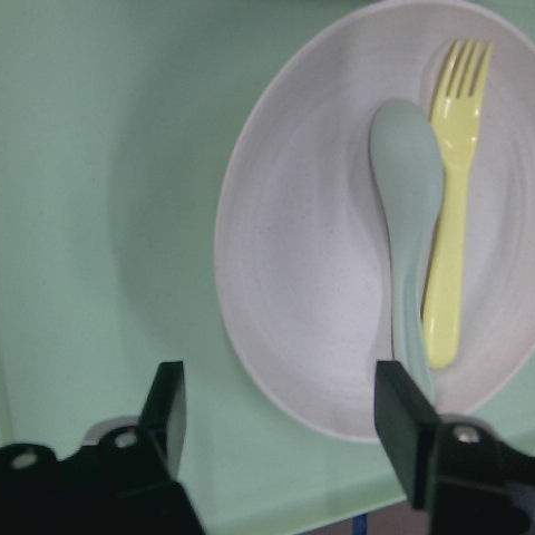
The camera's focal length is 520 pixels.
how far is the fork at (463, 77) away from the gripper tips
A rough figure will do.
17cm

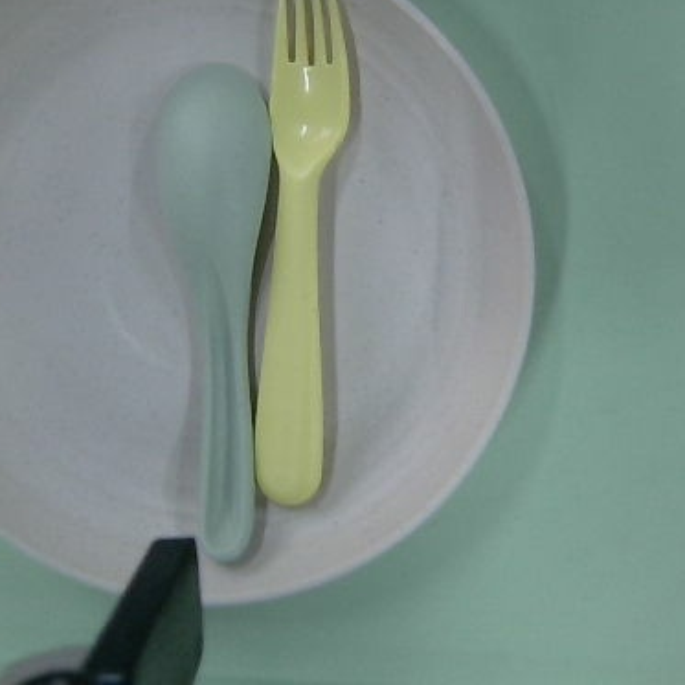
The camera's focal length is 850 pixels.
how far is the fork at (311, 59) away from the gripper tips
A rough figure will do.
16cm

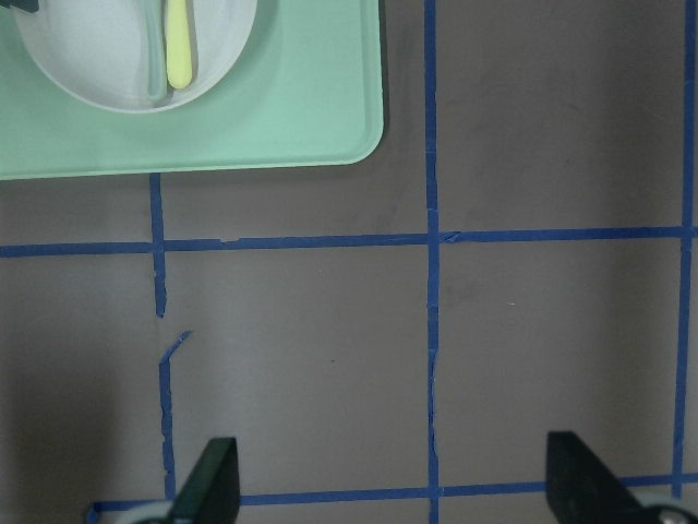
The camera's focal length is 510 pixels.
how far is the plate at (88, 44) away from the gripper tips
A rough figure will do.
43cm

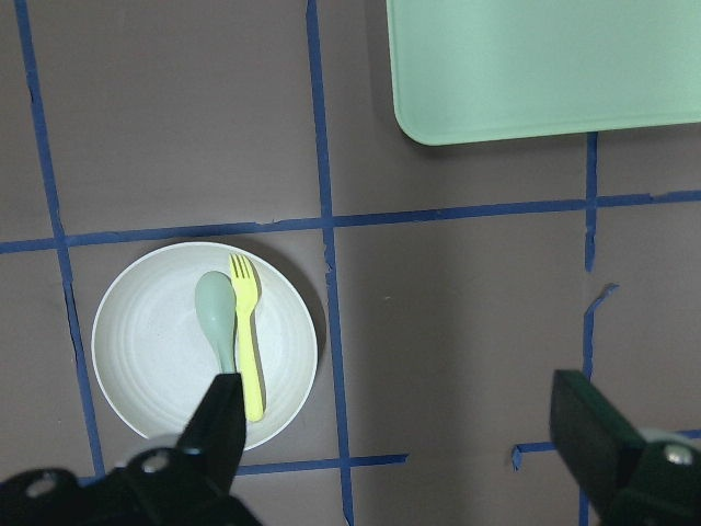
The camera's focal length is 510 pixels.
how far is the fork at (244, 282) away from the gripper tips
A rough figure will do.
32cm

